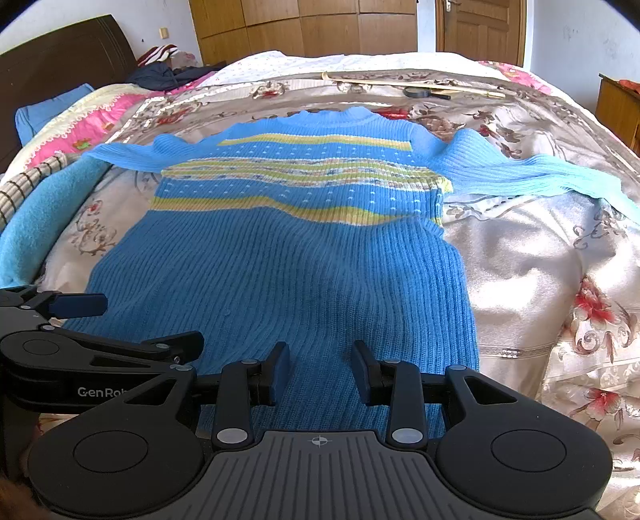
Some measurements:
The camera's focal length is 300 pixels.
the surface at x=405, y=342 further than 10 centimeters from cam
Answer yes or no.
Yes
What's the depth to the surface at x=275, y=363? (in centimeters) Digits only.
10.0
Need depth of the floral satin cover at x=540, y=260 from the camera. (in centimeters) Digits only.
20.4
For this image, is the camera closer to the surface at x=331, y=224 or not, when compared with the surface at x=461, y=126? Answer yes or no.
Yes
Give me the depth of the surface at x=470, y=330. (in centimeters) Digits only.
16.1
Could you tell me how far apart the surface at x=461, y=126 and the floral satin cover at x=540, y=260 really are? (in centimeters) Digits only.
27.9
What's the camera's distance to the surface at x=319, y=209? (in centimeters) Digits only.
27.1
